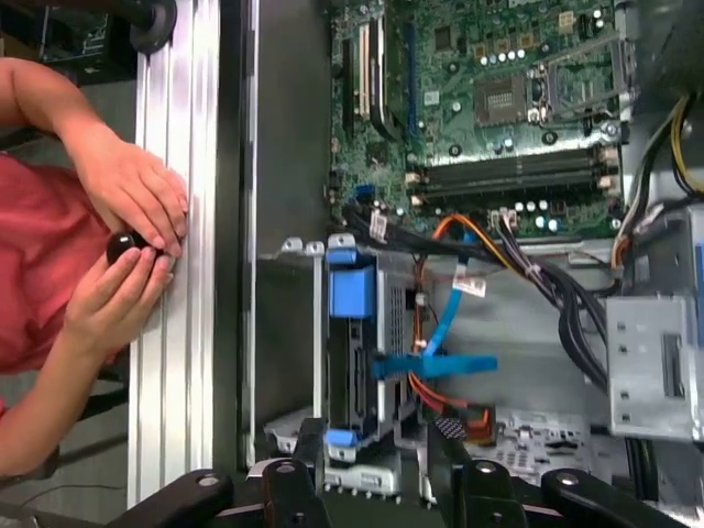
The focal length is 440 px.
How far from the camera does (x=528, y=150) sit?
355mm

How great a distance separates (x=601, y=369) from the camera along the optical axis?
23.1 centimetres

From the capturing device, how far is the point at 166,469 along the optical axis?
1.686 ft

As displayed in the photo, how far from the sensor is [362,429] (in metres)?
0.254

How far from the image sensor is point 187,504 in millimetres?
94

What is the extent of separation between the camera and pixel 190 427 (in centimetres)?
50.3

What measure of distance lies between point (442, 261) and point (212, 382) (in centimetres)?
18.5

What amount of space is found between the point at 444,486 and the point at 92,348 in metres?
0.526

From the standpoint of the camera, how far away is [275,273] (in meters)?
0.337

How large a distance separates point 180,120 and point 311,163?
0.828 ft

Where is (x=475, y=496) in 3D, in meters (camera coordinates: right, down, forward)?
(0.029, 0.052, 0.100)

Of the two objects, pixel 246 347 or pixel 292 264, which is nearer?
pixel 246 347

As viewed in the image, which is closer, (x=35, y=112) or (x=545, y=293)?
(x=545, y=293)

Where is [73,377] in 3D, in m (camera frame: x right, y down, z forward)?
(-0.359, 0.139, 0.559)

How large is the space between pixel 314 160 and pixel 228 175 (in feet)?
0.419

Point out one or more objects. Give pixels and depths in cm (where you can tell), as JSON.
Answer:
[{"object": "blue cable", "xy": [451, 364]}, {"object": "disk", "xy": [352, 364], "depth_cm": 25.9}, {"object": "tabletop", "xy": [175, 364], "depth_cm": 51.8}]

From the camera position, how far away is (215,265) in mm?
278

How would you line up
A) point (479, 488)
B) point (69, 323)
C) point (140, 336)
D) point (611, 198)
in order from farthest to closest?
point (140, 336), point (69, 323), point (611, 198), point (479, 488)
